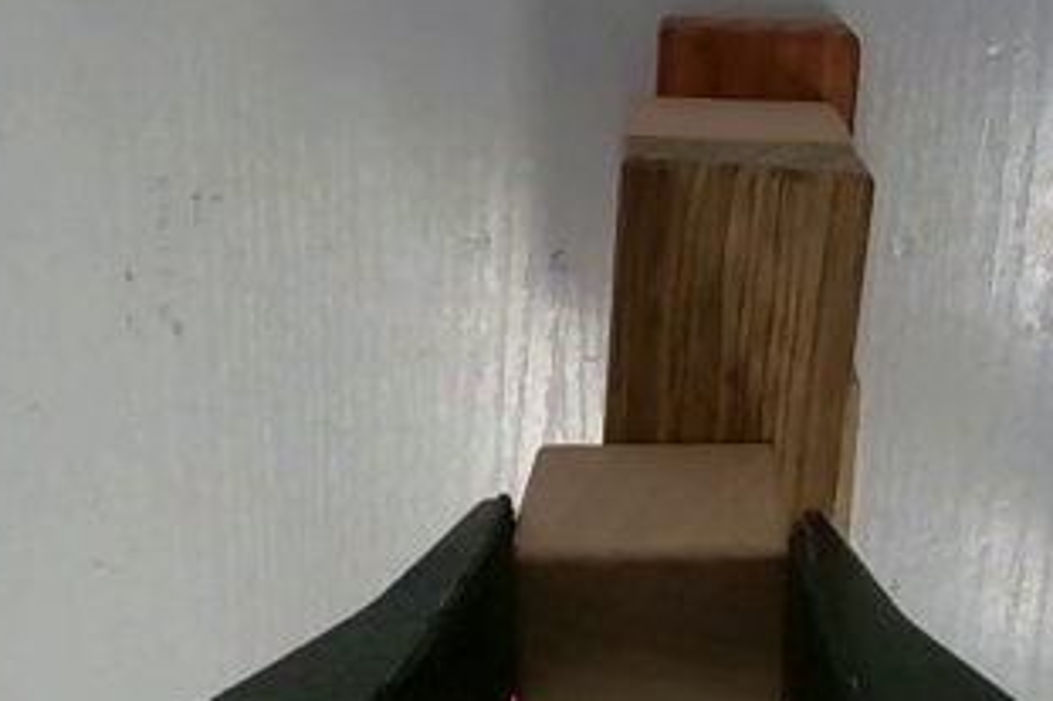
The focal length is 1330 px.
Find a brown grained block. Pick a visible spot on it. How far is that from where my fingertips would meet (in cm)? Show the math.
Where the fingertips would meet: at (653, 528), depth ≈ 14.9 cm
Brown grained block: at (773, 59), depth ≈ 19.2 cm
Ahead = object depth − fingertip depth = 19.2 − 14.9 = 4.3 cm
Right of the fingertips ≈ 1.6 cm
Down from the fingertips ≈ -6.3 cm
Total distance = √(ahead² + right² + down²) = √(4.3² + 1.6² + (-6.3)²) = 7.8 cm
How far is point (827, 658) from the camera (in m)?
0.100
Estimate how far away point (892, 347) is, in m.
0.223
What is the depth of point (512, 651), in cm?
13.3
